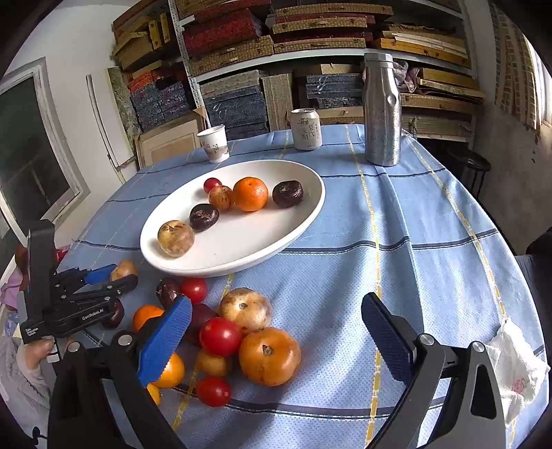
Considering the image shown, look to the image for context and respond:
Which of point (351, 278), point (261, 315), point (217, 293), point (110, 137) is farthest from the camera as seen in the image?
point (110, 137)

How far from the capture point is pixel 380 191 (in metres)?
0.285

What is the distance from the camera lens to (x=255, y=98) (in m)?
1.118

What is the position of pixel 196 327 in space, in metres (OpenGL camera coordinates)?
(-0.066, -0.074, -0.152)

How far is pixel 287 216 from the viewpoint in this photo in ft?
0.871

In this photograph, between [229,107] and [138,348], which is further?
[229,107]

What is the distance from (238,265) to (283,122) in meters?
1.287

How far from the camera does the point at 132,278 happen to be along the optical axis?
0.220 m

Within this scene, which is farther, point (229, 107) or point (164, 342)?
point (229, 107)

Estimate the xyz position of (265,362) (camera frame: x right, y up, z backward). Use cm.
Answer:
(-0.8, -8.3, -12.1)

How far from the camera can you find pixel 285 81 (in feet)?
3.409

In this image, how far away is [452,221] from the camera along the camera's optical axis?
0.208 meters

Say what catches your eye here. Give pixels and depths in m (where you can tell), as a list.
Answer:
- drink can [306, 129]: 0.404 m
- paper cup [214, 143]: 0.461 m
- white plate [242, 256]
- pale fruit [123, 269]: 0.221 m
- steel bottle [381, 111]: 0.281 m
- crumpled tissue [514, 366]

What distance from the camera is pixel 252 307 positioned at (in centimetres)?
16.1

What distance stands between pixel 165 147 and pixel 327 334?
5.026 feet

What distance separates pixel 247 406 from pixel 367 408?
89 mm

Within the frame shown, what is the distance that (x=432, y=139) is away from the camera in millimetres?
964
